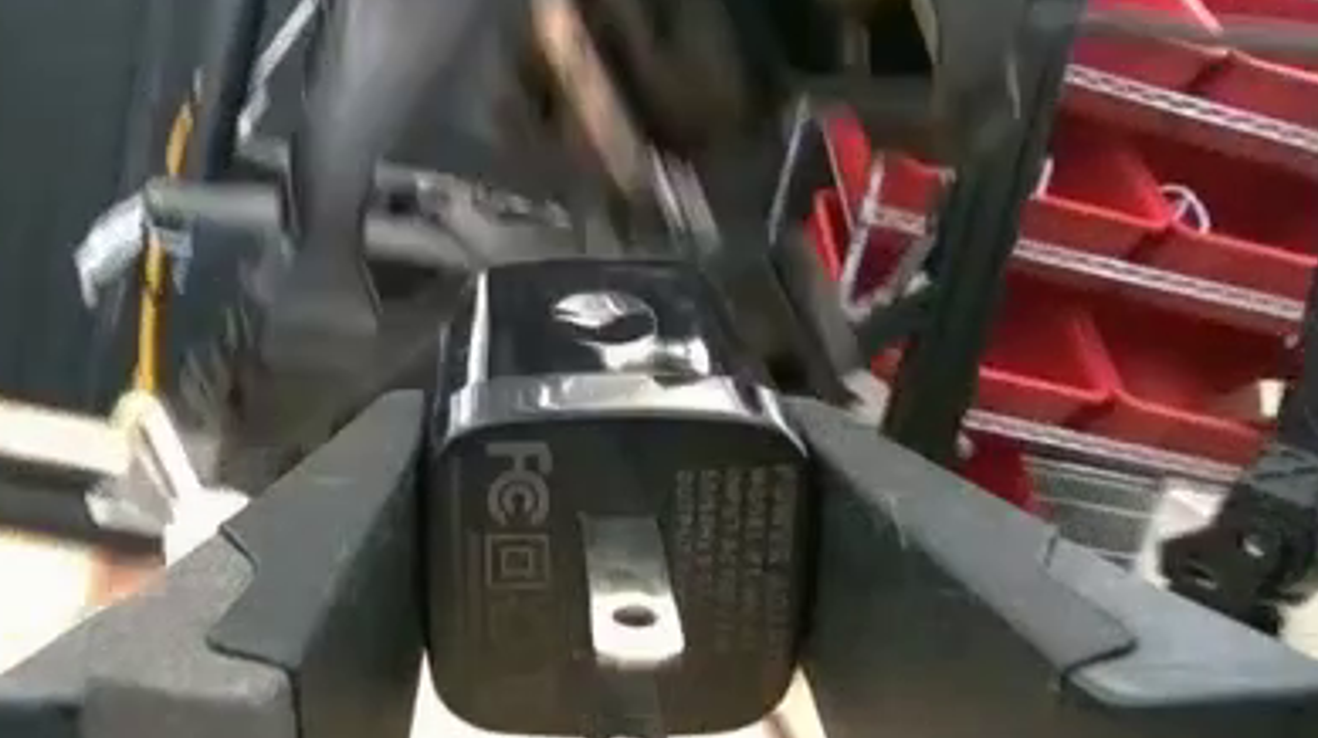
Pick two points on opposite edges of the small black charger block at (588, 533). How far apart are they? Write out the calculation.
Actual span ≈ 3.1 cm
Edges: (428, 533), (808, 533)
Span in pixels = 808 - 428 = 380 px
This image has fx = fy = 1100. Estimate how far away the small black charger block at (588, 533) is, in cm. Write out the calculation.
Distance from the camera = focal length · actual span / span in pixels = 1100 · 3.1 / 380 = 9.0 cm
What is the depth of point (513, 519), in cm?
8.8
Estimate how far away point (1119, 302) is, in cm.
221.5
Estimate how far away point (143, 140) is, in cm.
242.1
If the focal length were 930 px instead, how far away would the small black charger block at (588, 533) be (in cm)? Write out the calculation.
Distance from the camera = focal length · actual span / span in pixels = 930 · 3.1 / 380 = 7.6 cm
